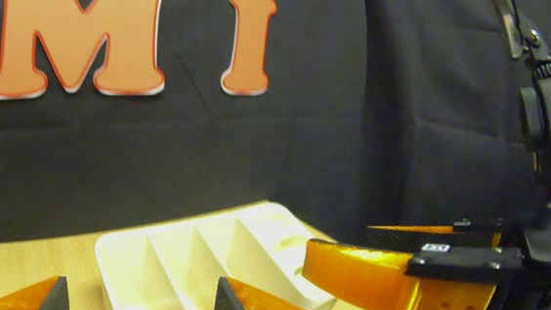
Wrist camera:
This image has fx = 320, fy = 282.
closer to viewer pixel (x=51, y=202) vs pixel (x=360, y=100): pixel (x=51, y=202)
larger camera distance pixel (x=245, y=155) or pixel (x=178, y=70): pixel (x=245, y=155)
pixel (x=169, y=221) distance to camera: 32.4 inches
